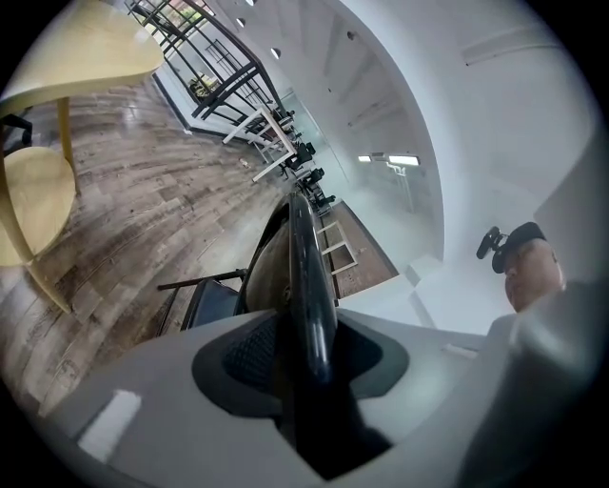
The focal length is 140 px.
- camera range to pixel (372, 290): 2498 mm.
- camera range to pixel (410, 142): 2674 mm.
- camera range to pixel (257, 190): 1998 mm.
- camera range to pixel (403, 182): 3134 mm.
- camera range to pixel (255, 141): 2856 mm.
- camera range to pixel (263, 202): 1982 mm.
